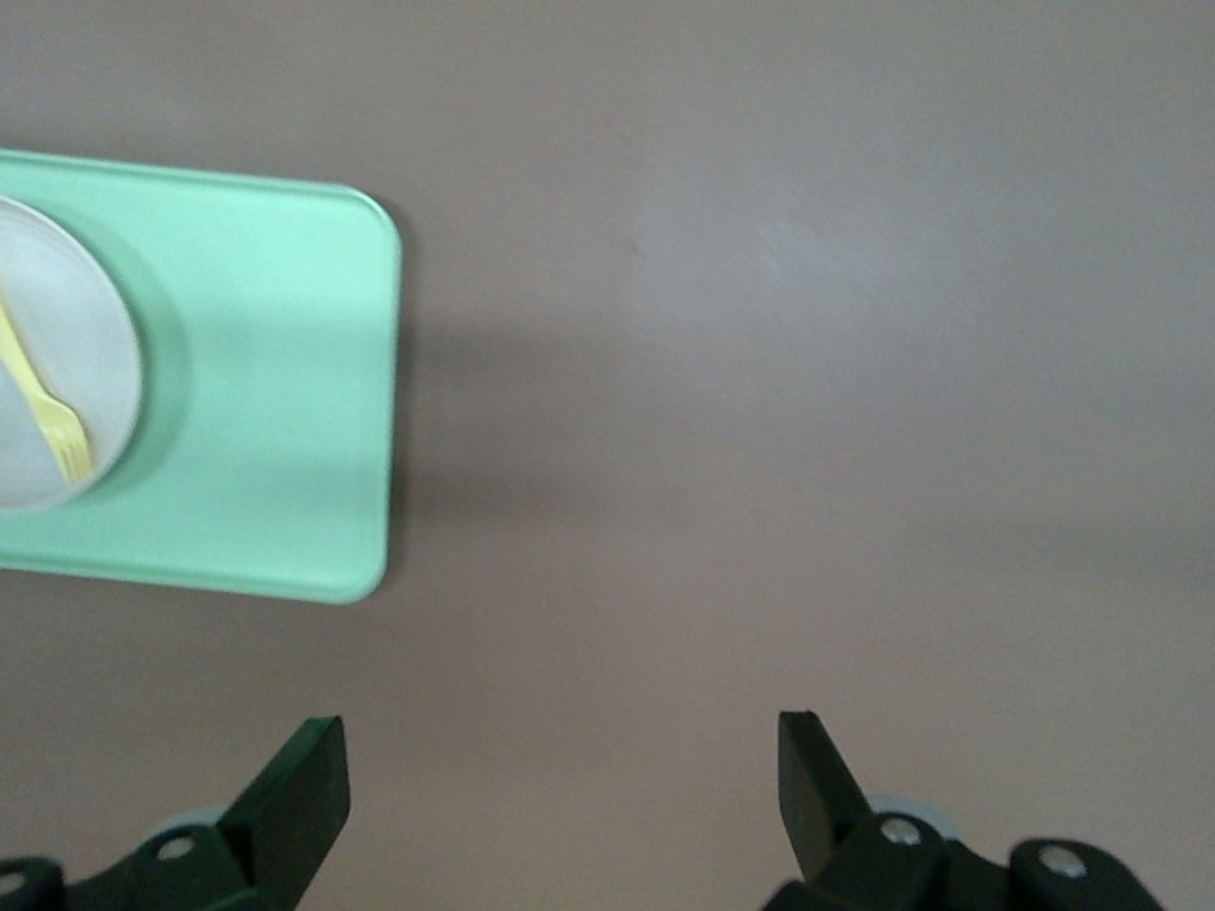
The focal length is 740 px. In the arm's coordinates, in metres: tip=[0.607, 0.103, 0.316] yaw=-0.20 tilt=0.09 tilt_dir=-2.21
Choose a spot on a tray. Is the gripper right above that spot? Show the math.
Tray: pixel (259, 285)
Going straight down, the gripper lands at: (608, 456)
Error right in the image ≈ -0.217 m
Error up in the image ≈ 0.110 m
Image right, in the arm's axes = (cos(yaw), sin(yaw)) = (cos(-0.20), sin(-0.20)) = (0.980, -0.199)
Image up, in the arm's axes = (-sin(yaw), cos(yaw)) = (0.199, 0.980)
Move = error right × image right + error up × image up = -0.217 × (0.980, -0.199) + 0.110 × (0.199, 0.980) = (-0.191, 0.151) m
New position = tip + move = (0.607, 0.103) + (-0.191, 0.151) = (0.416, 0.254) m
Distance to move = √((-0.191)² + 0.151²) = 0.243 m
Lined up (within 0.02 m)? 0.243 ≥ 0.02, so no
